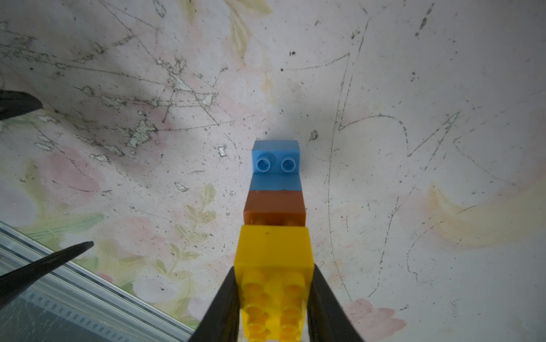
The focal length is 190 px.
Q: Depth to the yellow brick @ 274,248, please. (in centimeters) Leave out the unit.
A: 8.1
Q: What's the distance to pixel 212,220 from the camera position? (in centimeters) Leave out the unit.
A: 22.2
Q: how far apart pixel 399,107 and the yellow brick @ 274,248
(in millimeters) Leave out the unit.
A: 158
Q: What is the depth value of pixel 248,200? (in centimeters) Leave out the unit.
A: 10.4
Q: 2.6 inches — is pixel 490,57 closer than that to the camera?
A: No
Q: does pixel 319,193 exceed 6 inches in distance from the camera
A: Yes
